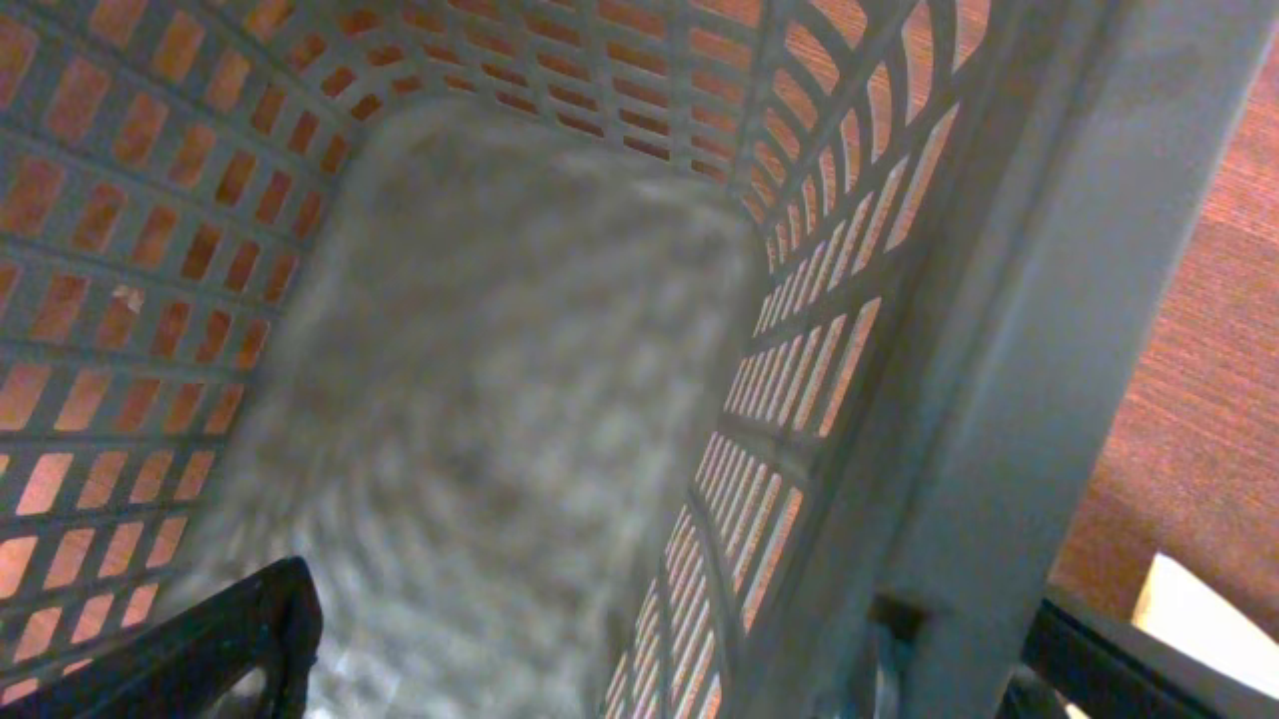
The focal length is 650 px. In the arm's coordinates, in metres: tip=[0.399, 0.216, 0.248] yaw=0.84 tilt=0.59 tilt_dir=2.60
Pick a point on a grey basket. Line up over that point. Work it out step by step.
Grey basket: pixel (948, 282)
Going straight down, the gripper lands at: (694, 491)
Offset right in the picture ~ 0.038 m
Offset up in the picture ~ 0.040 m
Picture right, in the arm's axes = (cos(yaw), sin(yaw)) = (cos(0.84), sin(0.84)) = (0.667, 0.745)
Picture up, in the arm's axes = (-sin(yaw), cos(yaw)) = (-0.745, 0.667)
Move = offset right * picture right + offset up * picture up = 0.038 * (0.667, 0.745) + 0.040 * (-0.745, 0.667) = (-0.004, 0.055) m
New position = tip + move = (0.399, 0.216) + (-0.004, 0.055) = (0.395, 0.271) m
Length of the move = sqrt((-0.004)**2 + 0.055**2) = 0.055 m
Lined up before moving (within 0.02 m)? 0.055 >= 0.02, so no
